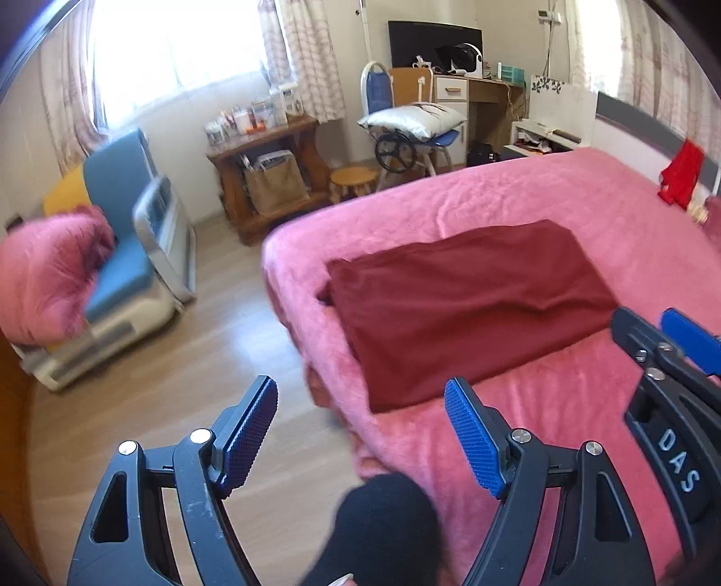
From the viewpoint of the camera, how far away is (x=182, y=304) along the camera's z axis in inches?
43.39

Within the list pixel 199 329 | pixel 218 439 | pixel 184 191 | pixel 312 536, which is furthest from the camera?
pixel 184 191

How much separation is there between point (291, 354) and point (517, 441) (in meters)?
0.902

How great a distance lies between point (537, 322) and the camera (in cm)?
32.7

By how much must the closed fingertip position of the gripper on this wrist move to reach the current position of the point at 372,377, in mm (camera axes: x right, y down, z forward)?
(15, 46, 179)

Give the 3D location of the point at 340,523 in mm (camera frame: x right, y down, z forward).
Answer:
(-20, 227, 226)

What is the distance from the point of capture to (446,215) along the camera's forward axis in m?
0.538

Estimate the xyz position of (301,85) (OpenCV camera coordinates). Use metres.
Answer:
(-0.308, -1.165, 1.105)

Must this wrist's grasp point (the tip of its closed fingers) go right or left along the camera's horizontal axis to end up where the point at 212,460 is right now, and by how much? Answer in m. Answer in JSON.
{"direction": "left", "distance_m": 0.043}

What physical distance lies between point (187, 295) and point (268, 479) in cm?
88.0

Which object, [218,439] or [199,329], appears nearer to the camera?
[218,439]

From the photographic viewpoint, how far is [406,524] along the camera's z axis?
211 millimetres

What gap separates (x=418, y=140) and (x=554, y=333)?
100.3cm

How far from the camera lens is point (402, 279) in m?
0.390

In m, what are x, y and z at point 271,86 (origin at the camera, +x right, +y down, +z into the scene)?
(-0.491, -1.229, 1.143)

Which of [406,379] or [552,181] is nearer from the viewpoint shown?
[406,379]

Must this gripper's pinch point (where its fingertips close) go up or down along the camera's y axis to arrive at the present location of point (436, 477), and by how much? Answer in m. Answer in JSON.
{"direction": "down", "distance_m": 0.143}

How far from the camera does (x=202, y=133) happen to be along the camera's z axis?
1.225 meters

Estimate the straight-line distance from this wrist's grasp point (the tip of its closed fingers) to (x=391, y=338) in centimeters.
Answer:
20.8

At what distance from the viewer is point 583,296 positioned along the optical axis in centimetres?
32.8

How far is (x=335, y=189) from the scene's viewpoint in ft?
4.564

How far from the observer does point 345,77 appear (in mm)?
1347

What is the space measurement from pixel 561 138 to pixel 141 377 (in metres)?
2.703

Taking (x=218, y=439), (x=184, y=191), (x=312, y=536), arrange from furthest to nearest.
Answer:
(x=184, y=191) > (x=312, y=536) > (x=218, y=439)

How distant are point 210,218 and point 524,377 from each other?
1.958 metres

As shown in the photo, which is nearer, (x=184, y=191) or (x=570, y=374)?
(x=570, y=374)

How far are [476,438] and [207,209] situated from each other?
1.982 m
